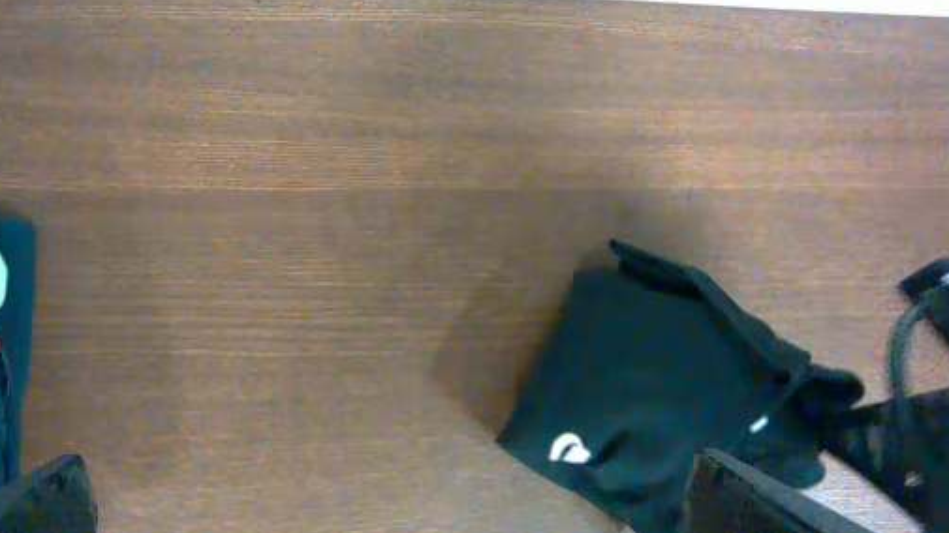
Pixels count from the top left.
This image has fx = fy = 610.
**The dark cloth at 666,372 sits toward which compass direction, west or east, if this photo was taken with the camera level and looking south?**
west

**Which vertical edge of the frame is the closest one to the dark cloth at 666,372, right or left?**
right

